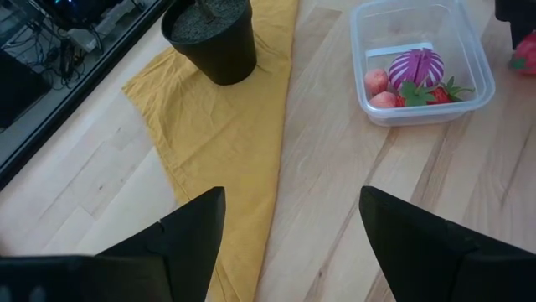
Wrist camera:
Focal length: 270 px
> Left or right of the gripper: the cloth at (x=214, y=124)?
Left
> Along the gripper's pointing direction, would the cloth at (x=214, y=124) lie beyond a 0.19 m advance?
Yes
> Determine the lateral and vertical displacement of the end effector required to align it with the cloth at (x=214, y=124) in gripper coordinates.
Left by 0.088 m and down by 0.035 m
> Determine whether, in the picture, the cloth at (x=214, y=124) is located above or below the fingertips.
Above
